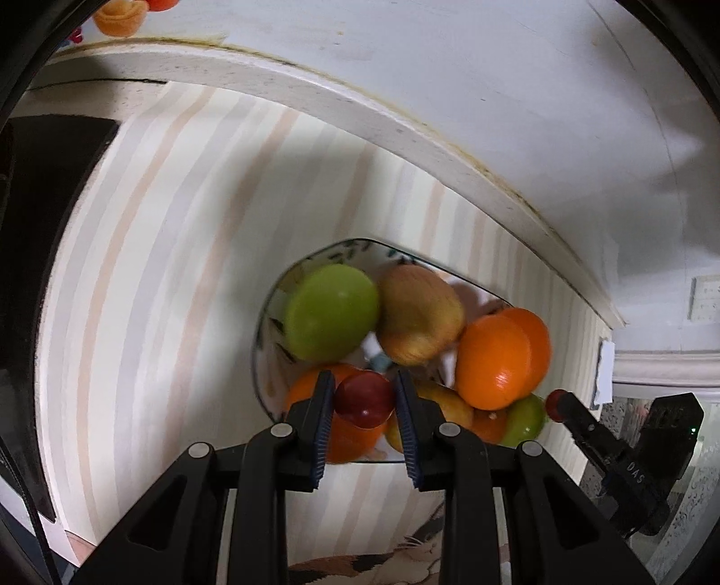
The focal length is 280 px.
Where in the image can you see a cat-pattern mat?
(360, 565)

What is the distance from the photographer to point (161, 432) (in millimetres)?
146

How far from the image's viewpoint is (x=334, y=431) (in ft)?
0.472

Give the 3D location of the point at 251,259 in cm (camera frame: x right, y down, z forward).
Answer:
(-8.0, -3.3, 18.5)

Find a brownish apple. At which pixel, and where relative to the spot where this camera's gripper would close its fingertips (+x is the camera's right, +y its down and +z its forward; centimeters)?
(419, 315), offset (3.5, -2.9, 3.7)

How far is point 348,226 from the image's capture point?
218 millimetres

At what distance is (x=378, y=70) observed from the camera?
0.155 m

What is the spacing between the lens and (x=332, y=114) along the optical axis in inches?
7.94

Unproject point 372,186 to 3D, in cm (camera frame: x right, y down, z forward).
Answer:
(0.9, -10.6, 22.9)

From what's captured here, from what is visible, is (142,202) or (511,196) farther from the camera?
(511,196)

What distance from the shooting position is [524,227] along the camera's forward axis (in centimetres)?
29.4

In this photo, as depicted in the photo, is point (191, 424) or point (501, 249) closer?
point (191, 424)

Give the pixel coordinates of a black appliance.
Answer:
[41, 216]

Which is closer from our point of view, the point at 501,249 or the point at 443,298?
the point at 443,298

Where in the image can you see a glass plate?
(266, 342)

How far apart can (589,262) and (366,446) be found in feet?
1.395

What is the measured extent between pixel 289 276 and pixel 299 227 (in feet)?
0.173

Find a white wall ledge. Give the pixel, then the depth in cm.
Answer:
(405, 131), 20.6 cm

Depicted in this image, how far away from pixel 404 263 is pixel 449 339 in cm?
6.9

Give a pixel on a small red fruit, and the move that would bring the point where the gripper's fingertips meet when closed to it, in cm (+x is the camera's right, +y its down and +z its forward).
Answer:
(365,401), offset (0.1, 0.5, -2.0)

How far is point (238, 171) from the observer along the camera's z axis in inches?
7.10

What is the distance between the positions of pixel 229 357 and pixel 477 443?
167mm

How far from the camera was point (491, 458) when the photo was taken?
0.222 feet
